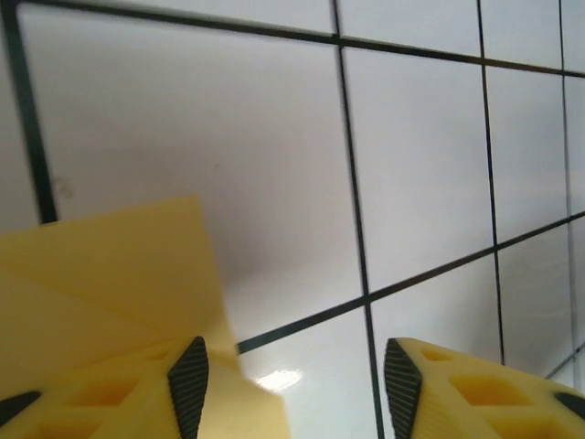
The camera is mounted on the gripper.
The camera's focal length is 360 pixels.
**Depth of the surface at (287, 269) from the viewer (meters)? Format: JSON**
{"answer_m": 0.124}

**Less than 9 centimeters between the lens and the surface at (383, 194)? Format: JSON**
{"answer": false}

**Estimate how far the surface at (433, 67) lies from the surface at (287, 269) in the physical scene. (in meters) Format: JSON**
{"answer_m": 0.118}

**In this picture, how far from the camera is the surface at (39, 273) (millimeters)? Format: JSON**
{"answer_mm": 85}

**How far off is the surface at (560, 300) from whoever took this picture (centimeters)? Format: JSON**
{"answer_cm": 24.8}

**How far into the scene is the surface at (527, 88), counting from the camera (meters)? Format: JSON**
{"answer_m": 0.215}

